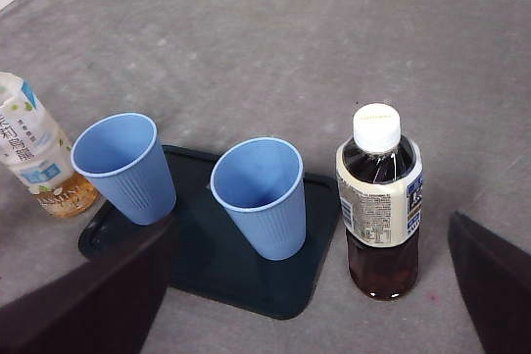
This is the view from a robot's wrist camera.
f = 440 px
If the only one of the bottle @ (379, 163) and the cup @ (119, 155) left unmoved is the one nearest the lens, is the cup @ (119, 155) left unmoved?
no
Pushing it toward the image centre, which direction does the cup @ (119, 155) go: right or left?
right
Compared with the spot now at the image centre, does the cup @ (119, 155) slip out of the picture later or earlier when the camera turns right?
earlier
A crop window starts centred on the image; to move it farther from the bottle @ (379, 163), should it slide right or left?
left
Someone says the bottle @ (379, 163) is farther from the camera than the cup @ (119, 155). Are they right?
no
